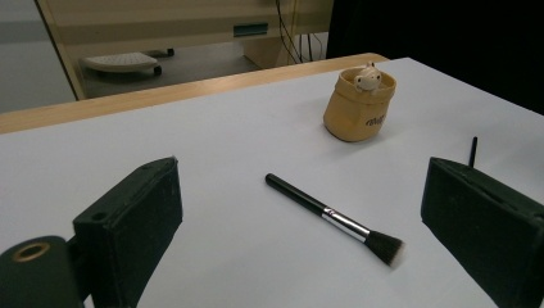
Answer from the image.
point (x=448, y=100) depth value = 20.0 inches
sensor-to-point (x=470, y=239) distance = 2.9 inches
estimated depth of the thick brush seen at (x=334, y=217) = 10.5 inches
point-to-point distance the thick brush seen at (x=334, y=217)–point (x=470, y=239) = 7.8 inches
point (x=48, y=31) camera distance = 43.7 inches
viewer distance to point (x=213, y=48) = 90.8 inches
depth reading for point (x=294, y=45) = 69.0 inches
depth to point (x=483, y=250) = 2.7 inches
